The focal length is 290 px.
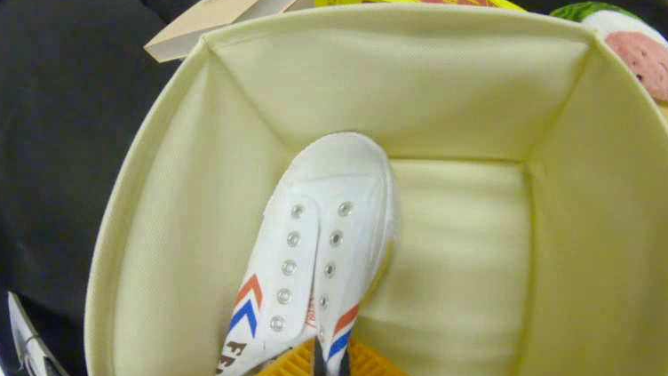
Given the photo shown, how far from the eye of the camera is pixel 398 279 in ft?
0.608

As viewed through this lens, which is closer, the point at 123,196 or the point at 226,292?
the point at 123,196

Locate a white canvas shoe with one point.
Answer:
(319, 244)

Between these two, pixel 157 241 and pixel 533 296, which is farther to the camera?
pixel 533 296

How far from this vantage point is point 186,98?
0.364 ft

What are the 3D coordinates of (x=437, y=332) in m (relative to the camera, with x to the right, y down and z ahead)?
(0.071, 0.111, 0.162)

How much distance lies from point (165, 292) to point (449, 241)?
0.586 ft

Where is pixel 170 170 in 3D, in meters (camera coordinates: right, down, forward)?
(-0.069, -0.010, 0.107)

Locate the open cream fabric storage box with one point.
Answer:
(614, 244)

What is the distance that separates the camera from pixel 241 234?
0.520 feet

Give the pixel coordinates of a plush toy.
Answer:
(649, 61)

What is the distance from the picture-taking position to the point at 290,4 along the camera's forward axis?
24.1 centimetres

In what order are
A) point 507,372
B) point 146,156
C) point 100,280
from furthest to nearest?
point 507,372
point 146,156
point 100,280

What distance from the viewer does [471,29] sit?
3.44 inches

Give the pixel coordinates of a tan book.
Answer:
(236, 4)

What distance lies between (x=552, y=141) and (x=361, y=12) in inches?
5.67

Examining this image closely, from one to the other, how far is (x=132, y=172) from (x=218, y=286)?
8.4cm

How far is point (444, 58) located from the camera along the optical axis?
10.7 centimetres

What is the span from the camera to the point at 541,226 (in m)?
0.163

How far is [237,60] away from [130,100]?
513mm

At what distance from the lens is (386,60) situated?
115 mm
